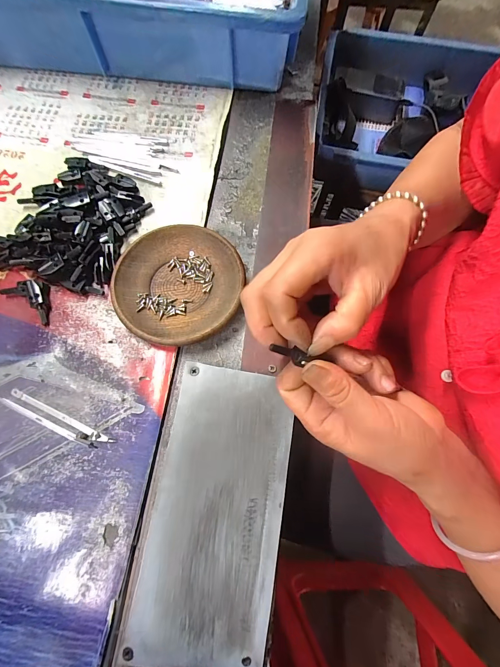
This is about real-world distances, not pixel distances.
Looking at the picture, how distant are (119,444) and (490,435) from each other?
27.5cm

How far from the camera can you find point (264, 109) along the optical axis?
0.359 meters

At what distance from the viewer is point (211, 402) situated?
0.247m

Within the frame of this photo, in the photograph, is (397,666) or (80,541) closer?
(80,541)

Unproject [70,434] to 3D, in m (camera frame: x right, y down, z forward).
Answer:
(-0.143, 0.081, 0.238)

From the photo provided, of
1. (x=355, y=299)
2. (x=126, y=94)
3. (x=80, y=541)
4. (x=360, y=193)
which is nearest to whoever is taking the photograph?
(x=355, y=299)

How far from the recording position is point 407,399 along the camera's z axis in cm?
22.4

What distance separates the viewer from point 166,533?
0.697 ft

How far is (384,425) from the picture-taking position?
186 mm

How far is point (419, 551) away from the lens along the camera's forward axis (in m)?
0.311

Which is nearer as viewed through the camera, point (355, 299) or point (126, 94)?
point (355, 299)

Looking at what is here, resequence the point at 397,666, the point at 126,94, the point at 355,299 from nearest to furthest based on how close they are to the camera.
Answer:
the point at 355,299
the point at 126,94
the point at 397,666

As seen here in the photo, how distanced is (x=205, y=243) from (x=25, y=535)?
274mm

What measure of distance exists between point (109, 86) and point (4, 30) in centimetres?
10.6

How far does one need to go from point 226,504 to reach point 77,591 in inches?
4.67

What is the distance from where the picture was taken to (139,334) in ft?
0.833

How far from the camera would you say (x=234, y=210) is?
12.45 inches

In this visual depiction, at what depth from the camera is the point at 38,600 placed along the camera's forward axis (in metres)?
0.207

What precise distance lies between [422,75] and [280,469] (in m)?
0.736

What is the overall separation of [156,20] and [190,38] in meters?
0.035

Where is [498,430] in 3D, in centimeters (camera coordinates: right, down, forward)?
(17.3, 6.8, 21.3)

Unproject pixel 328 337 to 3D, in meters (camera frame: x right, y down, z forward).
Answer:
(0.049, 0.003, 0.192)

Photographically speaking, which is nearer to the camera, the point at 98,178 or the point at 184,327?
the point at 184,327
